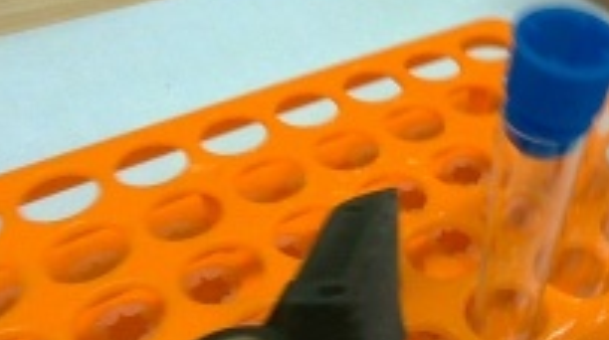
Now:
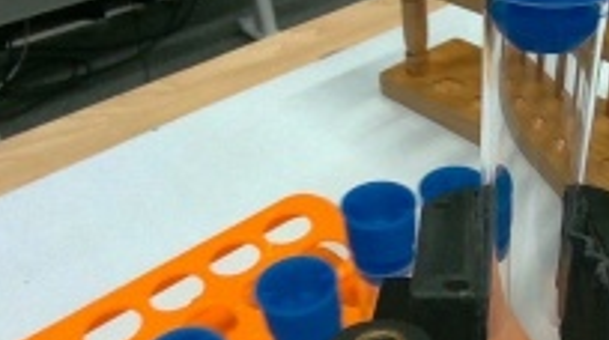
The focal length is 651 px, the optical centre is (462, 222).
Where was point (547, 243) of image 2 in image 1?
moved
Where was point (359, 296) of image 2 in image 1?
hidden
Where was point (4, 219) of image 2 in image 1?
[143, 26]
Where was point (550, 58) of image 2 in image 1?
moved
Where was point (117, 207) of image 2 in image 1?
[262, 32]
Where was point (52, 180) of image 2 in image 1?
out of view
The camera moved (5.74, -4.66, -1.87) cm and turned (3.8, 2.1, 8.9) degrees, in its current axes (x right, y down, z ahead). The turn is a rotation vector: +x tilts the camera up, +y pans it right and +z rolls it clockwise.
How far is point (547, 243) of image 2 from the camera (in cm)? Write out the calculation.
Same point in image 1: it moved, so can't triangulate
Estimated depth ~ 7.9 cm
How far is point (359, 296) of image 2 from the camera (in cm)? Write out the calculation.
Same point in image 1: hidden, so can't triangulate
Estimated depth ~ 21.6 cm
